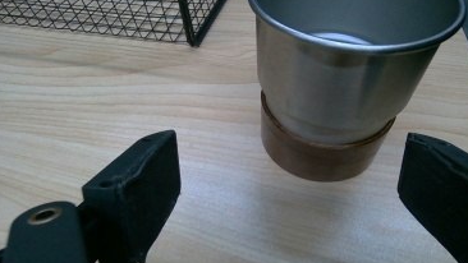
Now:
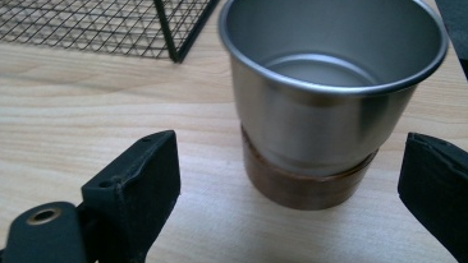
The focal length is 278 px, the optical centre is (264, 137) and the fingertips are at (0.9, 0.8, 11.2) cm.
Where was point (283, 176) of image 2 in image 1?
[303, 145]
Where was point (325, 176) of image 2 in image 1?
[343, 144]
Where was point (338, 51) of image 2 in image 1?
[355, 30]
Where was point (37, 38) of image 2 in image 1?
[60, 22]
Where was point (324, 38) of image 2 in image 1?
[341, 16]
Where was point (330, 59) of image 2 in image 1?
[347, 37]
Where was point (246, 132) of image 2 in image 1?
[266, 104]
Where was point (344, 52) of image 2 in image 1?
[361, 31]
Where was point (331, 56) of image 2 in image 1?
[348, 35]
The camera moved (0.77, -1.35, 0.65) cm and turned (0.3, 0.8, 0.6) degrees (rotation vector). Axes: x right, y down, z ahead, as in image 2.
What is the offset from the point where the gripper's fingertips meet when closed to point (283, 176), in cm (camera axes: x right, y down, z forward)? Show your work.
In image 1: (303, 145)
Lens distortion: small
Without the rotation = (303, 145) rotated by (-0.3, -0.8, -0.6) degrees = (299, 146)
Disparity in y = 146 − 176 = -30 px
Pixels from centre = 146 − 137 = 9 px
Depth = (focal length × move down − pixels from centre × move ahead) ÷ disparity = (278 × (-1.35) − 9 × 0.65) ÷ (-30) = (-375.3 − 5.85) ÷ (-30) = -381.15 ÷ (-30) = 12.7 cm
Right of the camera = (x − centre x) × depth ÷ focal length = (283 − 264) × 12.7 ÷ 278 = 0.9 cm
Down from the camera = (y − centre y) × depth ÷ focal length = (176 − 137) × 12.7 ÷ 278 = 1.8 cm
Offset = (right, down, depth) − fingertips = (0.9, 1.8, 12.7) − (0.9, 0.8, 11.2) = (0.0, 1.0, 1.5) cm
If I closed now, would that point be between the fingertips? maybe
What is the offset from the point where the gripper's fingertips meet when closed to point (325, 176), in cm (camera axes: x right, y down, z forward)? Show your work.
In image 1: (343, 144)
Lens distortion: small
Without the rotation = (343, 144) rotated by (-0.3, -0.8, -0.6) degrees = (339, 145)
Disparity in y = 145 − 176 = -31 px
Pixels from centre = 145 − 137 = 8 px
Depth = (focal length × move down − pixels from centre × move ahead) ÷ disparity = (278 × (-1.35) − 8 × 0.65) ÷ (-31) = (-375.3 − 5.2) ÷ (-31) = -380.5 ÷ (-31) = 12.3 cm
Right of the camera = (x − centre x) × depth ÷ focal length = (325 − 264) × 12.3 ÷ 278 = 2.7 cm
Down from the camera = (y − centre y) × depth ÷ focal length = (176 − 137) × 12.3 ÷ 278 = 1.7 cm
Offset = (right, down, depth) − fingertips = (2.7, 1.7, 12.3) − (0.9, 0.8, 11.2) = (1.8, 0.9, 1.1) cm
If I closed now, would that point be between the fingertips? maybe
